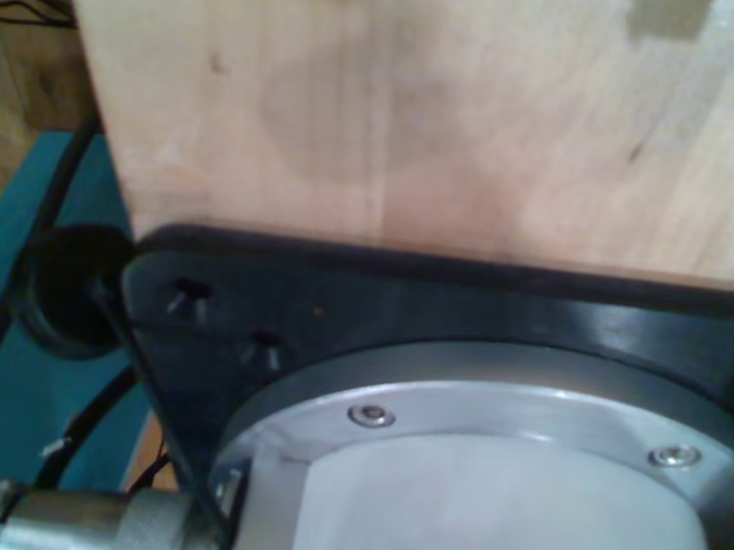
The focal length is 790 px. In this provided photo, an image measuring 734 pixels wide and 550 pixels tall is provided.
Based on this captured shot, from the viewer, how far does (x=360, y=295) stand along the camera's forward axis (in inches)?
5.17

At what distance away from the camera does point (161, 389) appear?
6.26 inches

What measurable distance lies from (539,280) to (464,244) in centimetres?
1.3

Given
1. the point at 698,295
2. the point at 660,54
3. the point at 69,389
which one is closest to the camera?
the point at 660,54

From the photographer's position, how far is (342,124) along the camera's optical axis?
11.4 cm

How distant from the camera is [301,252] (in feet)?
0.428

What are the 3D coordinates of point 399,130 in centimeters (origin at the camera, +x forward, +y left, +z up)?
(11.3, -0.5, 2.1)

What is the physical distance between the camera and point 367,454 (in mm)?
142

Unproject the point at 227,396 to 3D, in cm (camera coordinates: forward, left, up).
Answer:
(15.6, 2.7, -2.4)

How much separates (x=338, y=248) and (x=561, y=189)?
0.037 m

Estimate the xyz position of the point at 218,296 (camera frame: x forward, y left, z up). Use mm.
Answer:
(137, 26, -4)

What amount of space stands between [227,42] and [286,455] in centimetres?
8.1

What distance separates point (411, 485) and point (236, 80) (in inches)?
2.80

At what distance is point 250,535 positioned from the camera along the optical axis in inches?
5.67

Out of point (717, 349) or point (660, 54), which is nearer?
point (660, 54)

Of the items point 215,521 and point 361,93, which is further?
point 215,521

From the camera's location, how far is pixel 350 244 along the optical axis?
13.2 cm

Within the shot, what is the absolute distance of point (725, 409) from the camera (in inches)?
5.45

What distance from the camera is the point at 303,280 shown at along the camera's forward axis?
13.1 centimetres

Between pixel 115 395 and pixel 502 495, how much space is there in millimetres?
139

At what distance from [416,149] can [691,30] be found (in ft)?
0.127

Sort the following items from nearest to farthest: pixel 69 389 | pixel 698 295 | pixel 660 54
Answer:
pixel 660 54, pixel 698 295, pixel 69 389

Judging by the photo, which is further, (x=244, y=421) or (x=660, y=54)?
(x=244, y=421)
